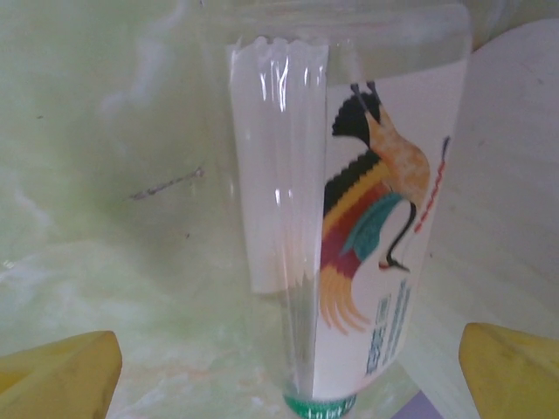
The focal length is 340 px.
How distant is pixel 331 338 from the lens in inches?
3.98

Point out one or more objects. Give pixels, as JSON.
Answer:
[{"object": "clear ribbed bottle", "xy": [288, 175]}]

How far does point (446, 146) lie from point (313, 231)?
3.9 centimetres

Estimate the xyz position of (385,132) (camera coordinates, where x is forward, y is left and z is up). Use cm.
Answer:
(6.9, -2.1, 1.6)

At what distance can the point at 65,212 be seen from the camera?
4.31 inches

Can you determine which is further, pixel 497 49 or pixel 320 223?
pixel 497 49

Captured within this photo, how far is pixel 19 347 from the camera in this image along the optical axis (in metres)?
0.124

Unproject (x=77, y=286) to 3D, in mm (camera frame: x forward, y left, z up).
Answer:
(123, 75, -28)

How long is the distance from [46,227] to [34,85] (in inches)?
1.74

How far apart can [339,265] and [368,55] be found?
9.3 centimetres

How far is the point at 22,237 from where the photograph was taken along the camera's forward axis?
0.107 m

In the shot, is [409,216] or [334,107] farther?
[409,216]

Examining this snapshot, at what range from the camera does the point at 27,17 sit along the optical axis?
0.084m

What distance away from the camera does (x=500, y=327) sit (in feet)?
0.277

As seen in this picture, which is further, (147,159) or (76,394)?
(147,159)

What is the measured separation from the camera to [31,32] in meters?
0.086

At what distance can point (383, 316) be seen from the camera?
107 mm

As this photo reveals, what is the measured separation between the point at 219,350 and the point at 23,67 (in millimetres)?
146
